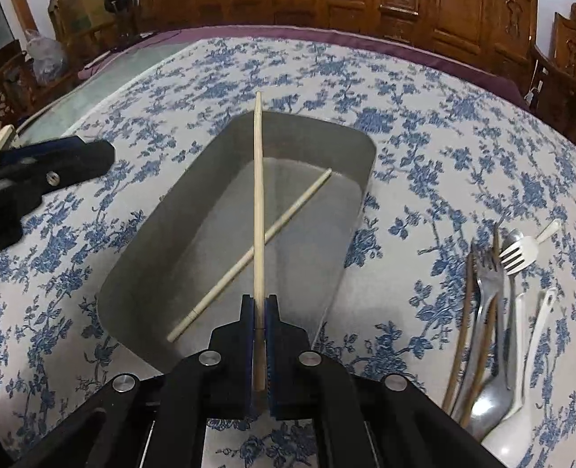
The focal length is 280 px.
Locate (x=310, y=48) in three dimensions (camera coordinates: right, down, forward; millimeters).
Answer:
(55, -371, 462)

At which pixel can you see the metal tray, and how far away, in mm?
(153, 248), 170 mm

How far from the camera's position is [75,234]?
0.727 ft

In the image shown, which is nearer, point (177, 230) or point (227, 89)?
point (177, 230)

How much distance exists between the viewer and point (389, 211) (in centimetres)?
22.4

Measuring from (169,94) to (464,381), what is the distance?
1.672 feet

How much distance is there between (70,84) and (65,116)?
1.228 meters

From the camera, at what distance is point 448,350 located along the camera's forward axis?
0.514ft

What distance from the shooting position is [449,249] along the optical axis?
0.660 ft

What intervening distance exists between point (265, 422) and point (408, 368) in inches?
3.81

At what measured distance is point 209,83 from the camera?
384mm

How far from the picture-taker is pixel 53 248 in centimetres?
21.3

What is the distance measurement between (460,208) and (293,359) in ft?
0.739

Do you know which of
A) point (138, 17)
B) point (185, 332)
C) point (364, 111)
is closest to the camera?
point (185, 332)

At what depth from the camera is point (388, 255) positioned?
201mm

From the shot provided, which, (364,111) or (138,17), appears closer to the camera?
(364,111)

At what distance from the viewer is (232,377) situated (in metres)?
0.074

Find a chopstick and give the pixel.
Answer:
[257, 202]

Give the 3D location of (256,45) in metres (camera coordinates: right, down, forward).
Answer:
(-0.057, -0.398, 0.482)
